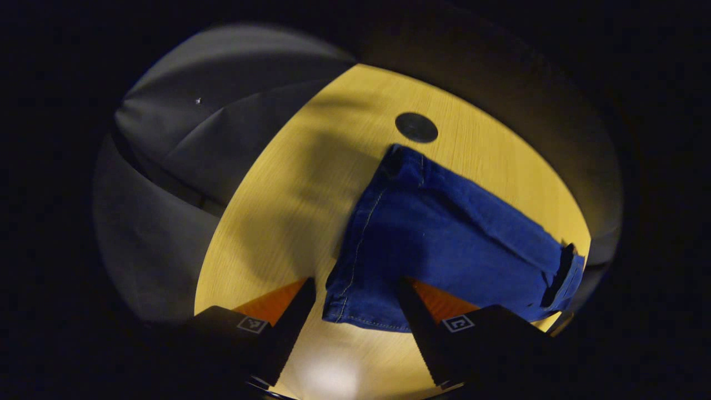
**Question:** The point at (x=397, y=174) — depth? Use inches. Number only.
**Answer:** 7.0

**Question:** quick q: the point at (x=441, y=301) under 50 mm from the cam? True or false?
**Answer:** False

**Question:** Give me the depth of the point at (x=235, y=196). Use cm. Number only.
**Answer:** 17.2

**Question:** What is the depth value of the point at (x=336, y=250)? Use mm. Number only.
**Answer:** 165

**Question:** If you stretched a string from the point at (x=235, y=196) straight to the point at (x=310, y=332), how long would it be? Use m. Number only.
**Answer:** 0.191

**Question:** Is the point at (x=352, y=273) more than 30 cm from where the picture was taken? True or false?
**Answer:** False

